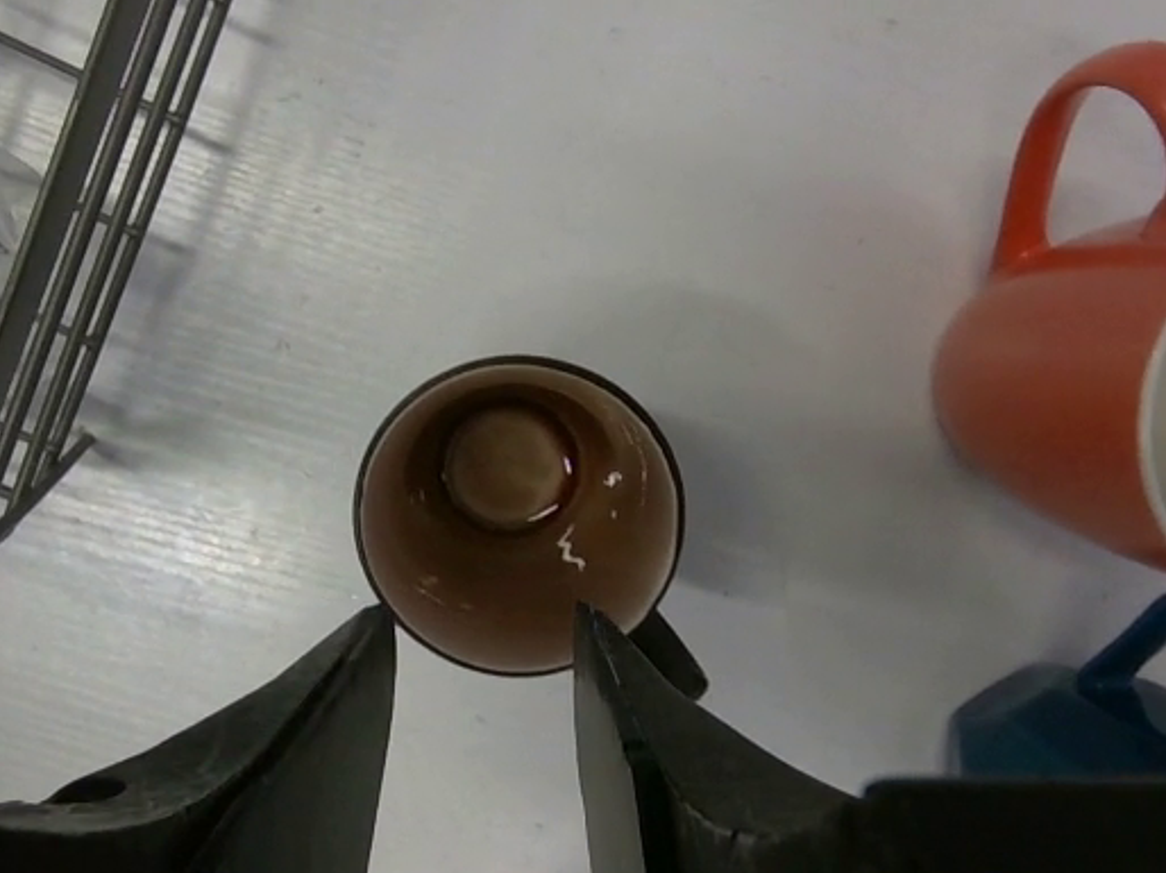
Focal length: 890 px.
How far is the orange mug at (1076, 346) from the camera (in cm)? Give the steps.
Real size ≈ 9.8 cm
Edge pixels: (1076, 66), (1076, 531)
Size in the image = 531 − 66 = 465 px
Distance = focal length × real size / size in the image = 890 × 9.8 / 465 = 18.8 cm
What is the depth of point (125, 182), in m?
0.238
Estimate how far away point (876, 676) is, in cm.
28.2
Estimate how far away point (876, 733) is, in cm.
28.6
